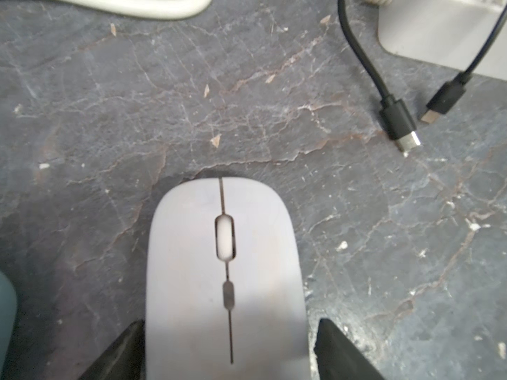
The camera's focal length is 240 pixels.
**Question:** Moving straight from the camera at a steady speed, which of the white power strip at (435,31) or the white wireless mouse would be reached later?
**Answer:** the white power strip

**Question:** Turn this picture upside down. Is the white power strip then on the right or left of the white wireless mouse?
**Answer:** left

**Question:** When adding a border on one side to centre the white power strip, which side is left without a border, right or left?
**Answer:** left

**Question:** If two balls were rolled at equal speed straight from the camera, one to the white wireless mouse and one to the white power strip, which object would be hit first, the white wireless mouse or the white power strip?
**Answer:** the white wireless mouse

